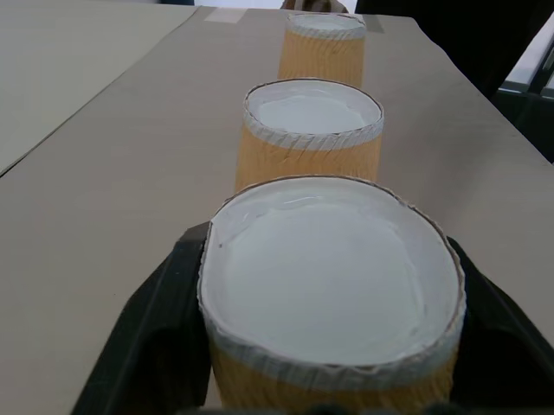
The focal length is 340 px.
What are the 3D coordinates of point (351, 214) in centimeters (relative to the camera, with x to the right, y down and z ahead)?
(1.7, 0.2, 7.7)

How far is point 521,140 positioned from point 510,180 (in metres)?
0.077

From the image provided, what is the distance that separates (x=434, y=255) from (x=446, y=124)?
0.279m

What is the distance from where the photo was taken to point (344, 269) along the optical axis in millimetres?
65

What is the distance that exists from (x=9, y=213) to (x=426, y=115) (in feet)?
1.083

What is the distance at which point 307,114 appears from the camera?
0.390ft

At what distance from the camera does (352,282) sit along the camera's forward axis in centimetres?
6.3

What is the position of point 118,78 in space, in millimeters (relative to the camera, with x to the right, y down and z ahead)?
(-167, -136, 356)

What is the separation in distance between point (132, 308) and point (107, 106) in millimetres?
289

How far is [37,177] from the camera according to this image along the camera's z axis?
21.7 cm

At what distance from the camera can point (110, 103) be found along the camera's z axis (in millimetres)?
305

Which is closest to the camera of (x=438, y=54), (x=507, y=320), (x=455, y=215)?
(x=507, y=320)

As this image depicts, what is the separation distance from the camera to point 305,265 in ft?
0.217

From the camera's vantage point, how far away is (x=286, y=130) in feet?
0.345

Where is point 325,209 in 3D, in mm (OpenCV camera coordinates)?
(11, 1, 79)

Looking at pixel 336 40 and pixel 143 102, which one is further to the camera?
pixel 143 102

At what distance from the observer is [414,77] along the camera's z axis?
397 millimetres

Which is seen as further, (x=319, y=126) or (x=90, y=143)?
(x=90, y=143)

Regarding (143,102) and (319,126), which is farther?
(143,102)

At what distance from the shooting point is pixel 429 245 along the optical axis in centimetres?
6.7

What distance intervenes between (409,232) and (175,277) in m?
0.048

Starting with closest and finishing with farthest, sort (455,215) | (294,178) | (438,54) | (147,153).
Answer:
(294,178) → (455,215) → (147,153) → (438,54)
